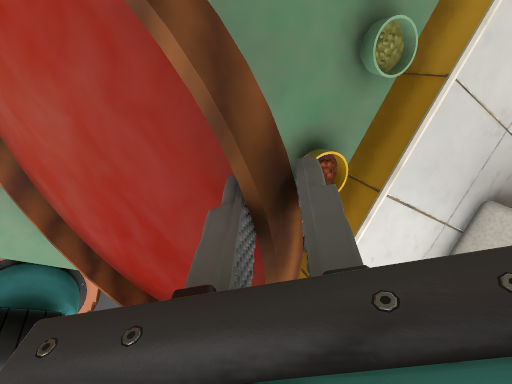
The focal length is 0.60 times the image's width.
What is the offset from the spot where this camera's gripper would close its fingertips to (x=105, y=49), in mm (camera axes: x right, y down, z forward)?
(-86, -67, 6)

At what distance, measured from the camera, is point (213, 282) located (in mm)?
89

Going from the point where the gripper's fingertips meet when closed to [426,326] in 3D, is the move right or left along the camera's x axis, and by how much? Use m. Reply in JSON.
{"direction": "right", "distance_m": 0.018}

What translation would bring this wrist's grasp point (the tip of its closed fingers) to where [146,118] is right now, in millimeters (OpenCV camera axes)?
(-69, -36, 19)

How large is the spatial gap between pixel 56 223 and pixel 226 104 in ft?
1.101

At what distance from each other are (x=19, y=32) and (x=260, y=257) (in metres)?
0.202

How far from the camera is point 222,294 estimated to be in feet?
0.222

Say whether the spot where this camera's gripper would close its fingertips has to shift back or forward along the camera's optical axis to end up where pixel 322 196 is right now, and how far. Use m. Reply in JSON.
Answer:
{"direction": "back", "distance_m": 0.041}

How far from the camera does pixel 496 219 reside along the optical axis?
588 mm

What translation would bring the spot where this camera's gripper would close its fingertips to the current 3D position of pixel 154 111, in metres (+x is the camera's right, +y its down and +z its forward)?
(-0.063, -0.038, 0.012)

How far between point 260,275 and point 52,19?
186 mm

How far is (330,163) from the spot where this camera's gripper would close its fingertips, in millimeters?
343

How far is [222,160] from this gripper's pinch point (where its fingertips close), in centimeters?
2.9

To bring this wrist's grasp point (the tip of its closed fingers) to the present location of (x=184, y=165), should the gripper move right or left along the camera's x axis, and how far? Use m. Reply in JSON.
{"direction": "left", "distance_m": 0.050}

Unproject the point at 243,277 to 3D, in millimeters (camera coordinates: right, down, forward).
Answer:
(-4, 28, 102)

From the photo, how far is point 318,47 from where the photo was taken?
1.415 ft

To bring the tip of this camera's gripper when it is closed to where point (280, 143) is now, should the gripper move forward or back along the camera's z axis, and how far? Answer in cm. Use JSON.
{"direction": "back", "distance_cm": 2.1}

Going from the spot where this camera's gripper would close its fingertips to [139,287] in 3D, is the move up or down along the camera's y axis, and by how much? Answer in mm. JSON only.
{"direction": "down", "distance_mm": 111}

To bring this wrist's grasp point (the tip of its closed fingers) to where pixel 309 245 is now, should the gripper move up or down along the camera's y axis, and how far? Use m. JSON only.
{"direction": "down", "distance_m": 0.021}

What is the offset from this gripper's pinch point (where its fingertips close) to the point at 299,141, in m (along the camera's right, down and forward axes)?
(0.057, -0.072, 0.324)
